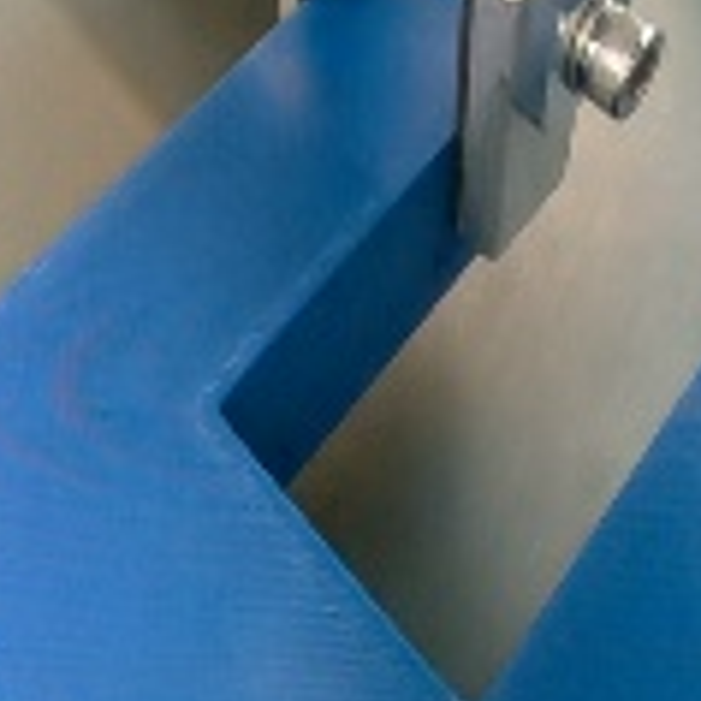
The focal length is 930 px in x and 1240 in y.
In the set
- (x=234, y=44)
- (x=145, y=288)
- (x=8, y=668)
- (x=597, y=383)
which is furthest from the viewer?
(x=234, y=44)

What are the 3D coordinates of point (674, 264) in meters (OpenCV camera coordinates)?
(0.066, -0.013, 0.188)

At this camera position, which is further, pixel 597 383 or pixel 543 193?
pixel 597 383

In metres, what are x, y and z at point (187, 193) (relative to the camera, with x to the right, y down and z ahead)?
(-0.024, -0.017, 0.134)

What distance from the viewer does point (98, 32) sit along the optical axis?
0.720 ft

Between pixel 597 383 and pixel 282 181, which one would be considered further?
pixel 597 383

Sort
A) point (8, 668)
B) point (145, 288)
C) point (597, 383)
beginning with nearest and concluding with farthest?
point (8, 668) → point (145, 288) → point (597, 383)

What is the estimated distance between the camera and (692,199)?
0.195 metres

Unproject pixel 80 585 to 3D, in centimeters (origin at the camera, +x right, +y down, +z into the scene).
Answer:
(-3.2, 2.1, 11.1)

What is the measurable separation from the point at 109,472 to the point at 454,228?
0.063 m

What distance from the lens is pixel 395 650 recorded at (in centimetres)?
10.7

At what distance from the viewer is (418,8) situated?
14.8cm

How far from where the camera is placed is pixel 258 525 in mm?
113

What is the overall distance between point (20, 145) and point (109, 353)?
0.099m

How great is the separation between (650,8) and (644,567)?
0.139m

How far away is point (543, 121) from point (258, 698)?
7.1 cm

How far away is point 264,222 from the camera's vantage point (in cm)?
13.2

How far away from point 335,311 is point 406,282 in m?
0.017

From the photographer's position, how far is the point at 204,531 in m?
0.114

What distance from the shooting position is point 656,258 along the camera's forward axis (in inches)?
7.43

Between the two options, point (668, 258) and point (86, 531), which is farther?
point (668, 258)

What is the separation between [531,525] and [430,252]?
0.147 feet

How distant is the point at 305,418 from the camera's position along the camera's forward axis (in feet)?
0.462
